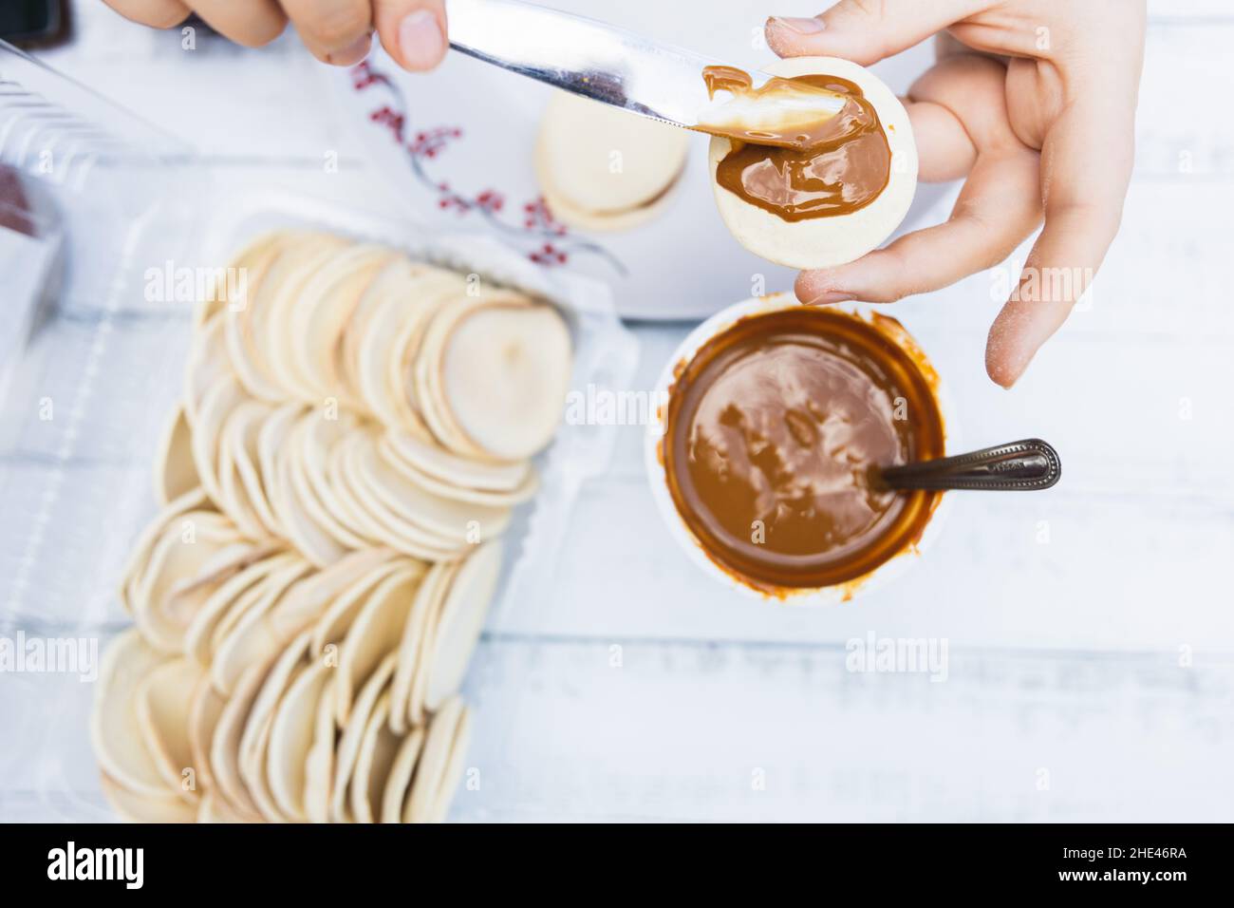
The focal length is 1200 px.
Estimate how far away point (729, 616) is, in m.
0.46
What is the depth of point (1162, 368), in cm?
47.0
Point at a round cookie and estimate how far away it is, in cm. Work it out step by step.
Location: (838, 227)
Opposite edges: (772, 259), (892, 94)
Size in pixels = sqrt((892 - 772)**2 + (259 - 94)**2) = 204 px
Physical size ~ 6.0 cm
Depth = focal length * physical size / size in pixels = 1200 * 6.0 / 204 = 35.3 cm
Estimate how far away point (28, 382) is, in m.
0.46
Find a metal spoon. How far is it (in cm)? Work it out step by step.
Location: (982, 468)
Opposite edges: (876, 479), (1061, 463)
Size in pixels = sqrt((1061 - 876)**2 + (479 - 463)**2) = 186 px
Physical size ~ 5.6 cm
Depth = focal length * physical size / size in pixels = 1200 * 5.6 / 186 = 36.1 cm
